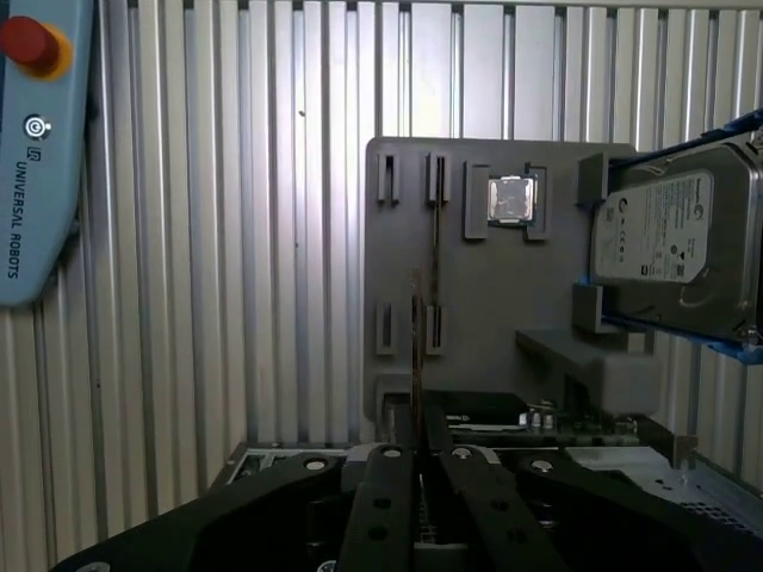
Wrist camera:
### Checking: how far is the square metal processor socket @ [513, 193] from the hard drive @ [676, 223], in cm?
11.1 cm.

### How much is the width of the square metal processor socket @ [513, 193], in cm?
3.3 cm.

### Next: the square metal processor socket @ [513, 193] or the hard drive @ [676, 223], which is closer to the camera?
The hard drive.

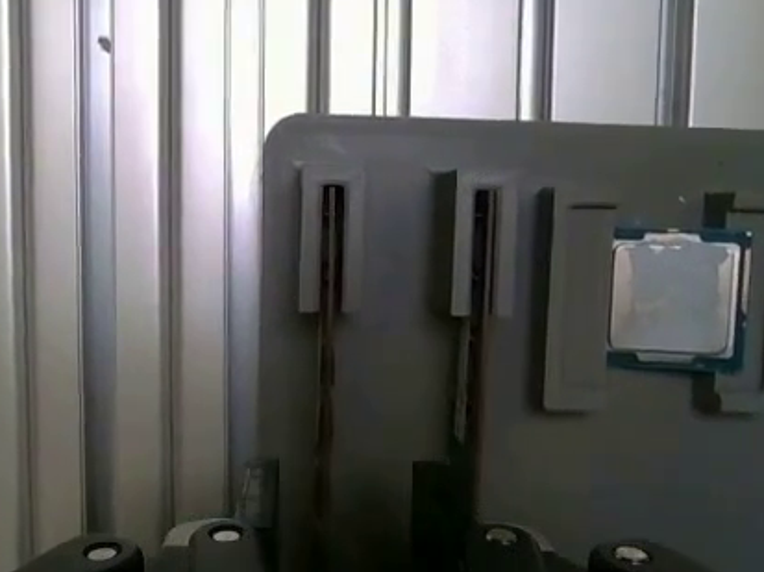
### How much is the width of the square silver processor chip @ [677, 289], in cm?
3.2 cm.

